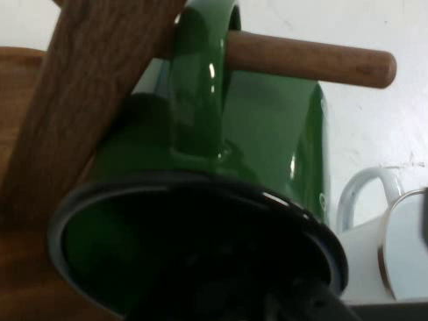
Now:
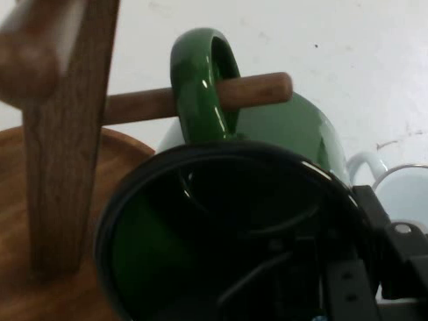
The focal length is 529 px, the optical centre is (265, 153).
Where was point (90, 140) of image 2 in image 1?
[132, 68]
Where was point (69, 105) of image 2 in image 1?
[130, 11]
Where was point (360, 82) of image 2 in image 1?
[374, 98]
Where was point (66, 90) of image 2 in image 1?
out of view
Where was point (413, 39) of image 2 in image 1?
out of view
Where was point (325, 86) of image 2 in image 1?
[340, 93]
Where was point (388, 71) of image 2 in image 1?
[403, 95]
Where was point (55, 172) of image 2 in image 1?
[73, 97]
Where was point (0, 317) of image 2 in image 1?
out of view
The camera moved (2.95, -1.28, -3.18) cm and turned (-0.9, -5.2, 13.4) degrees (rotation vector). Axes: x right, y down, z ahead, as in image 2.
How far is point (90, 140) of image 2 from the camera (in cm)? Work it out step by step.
Match in image 1: (132, 68)
Lens distortion: small
Corrected for the turn = (132, 68) rotated by (0.9, 5.2, -13.4) degrees = (165, 88)
Disparity in x = 165 - 90 = 75 px
Pixels from centre = 165 - 265 = -100 px
Depth = (focal length × move right - pixels from centre × move ahead) / disparity = (529 × 2.95 - (-100) × (-3.18)) / 75 = (1560.55 - 318) / 75 = 1242.55 / 75 = 16.6 cm
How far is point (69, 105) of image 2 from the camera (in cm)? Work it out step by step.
Match in image 1: (130, 11)
Lens distortion: small
Corrected for the turn = (130, 11) rotated by (0.9, 5.2, -13.4) degrees = (150, 34)
Disparity in x = 150 - 69 = 81 px
Pixels from centre = 150 - 265 = -115 px
Depth = (focal length × move right - pixels from centre × move ahead) / disparity = (529 × 2.95 - (-115) × (-3.18)) / 81 = (1560.55 - 365.7) / 81 = 1194.85 / 81 = 14.8 cm
